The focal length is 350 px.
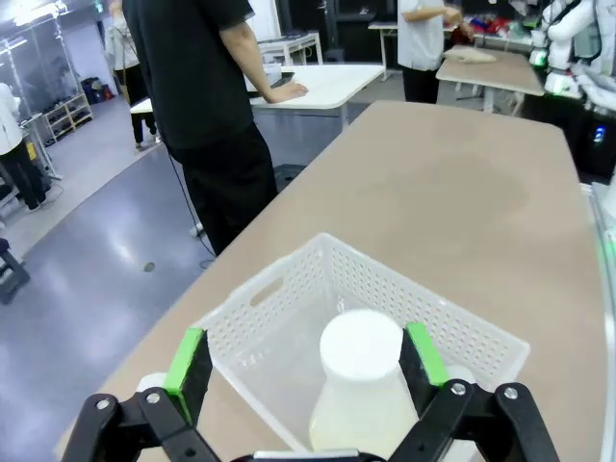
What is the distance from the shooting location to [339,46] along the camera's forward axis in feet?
15.383

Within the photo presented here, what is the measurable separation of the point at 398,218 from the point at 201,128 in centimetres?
76.4

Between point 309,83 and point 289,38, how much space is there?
306.9cm

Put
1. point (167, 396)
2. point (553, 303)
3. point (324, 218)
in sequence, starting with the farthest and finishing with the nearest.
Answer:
1. point (324, 218)
2. point (553, 303)
3. point (167, 396)

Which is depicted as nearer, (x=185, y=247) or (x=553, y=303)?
(x=553, y=303)

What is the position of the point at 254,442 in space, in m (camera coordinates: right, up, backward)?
(-0.053, -0.207, -0.309)

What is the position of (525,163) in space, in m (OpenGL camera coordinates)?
(0.482, 0.165, -0.651)

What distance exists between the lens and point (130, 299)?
1.817m

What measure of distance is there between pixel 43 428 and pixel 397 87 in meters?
4.687

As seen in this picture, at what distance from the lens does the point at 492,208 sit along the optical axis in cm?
54.8

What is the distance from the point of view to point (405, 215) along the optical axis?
1.844 feet

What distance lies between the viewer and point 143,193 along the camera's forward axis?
2811 millimetres

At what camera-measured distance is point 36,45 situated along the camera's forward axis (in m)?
4.128

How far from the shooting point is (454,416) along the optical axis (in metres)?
0.088

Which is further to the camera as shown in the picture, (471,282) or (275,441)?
(471,282)

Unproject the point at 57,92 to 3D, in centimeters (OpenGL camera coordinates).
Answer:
(-468.4, 272.8, -492.9)

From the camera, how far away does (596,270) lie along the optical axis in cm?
39.9

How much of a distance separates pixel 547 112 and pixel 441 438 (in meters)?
2.080

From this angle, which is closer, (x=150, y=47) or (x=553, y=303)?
(x=553, y=303)

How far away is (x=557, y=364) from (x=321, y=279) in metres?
0.323

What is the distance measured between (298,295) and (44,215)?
3667 millimetres

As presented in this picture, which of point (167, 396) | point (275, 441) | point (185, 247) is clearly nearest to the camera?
point (167, 396)

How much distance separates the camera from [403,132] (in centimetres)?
82.6
